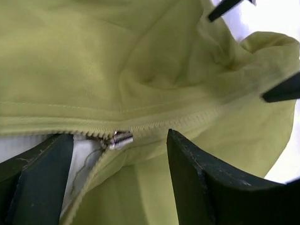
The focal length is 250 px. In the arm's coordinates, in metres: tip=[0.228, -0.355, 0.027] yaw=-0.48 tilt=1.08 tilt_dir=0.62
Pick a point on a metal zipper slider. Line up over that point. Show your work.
Metal zipper slider: at (119, 139)
Going straight down, the gripper lands at: (119, 136)
Error right in the image ≈ 0.000 m
Error up in the image ≈ -0.001 m
Image right, in the arm's axes = (cos(yaw), sin(yaw)) = (cos(-0.48), sin(-0.48)) = (0.887, -0.462)
Image up, in the arm's axes = (-sin(yaw), cos(yaw)) = (0.462, 0.887)
Move = error right * image right + error up * image up = 0.000 * (0.887, -0.462) + (-0.001) * (0.462, 0.887) = (0.000, -0.001) m
Target = tip + move = (0.228, -0.355) + (0.000, -0.001) = (0.228, -0.356) m
Distance to move = sqrt(0.000^2 + (-0.001)^2) = 0.001 m
Lined up to begin with (within 0.02 m)? 0.001 < 0.02, so yes
